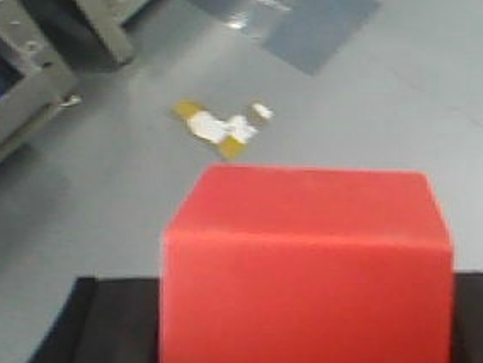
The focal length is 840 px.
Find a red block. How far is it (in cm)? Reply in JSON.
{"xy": [308, 278], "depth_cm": 10.4}
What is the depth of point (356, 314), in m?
0.10
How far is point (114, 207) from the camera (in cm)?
131.1
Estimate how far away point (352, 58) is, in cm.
143.3
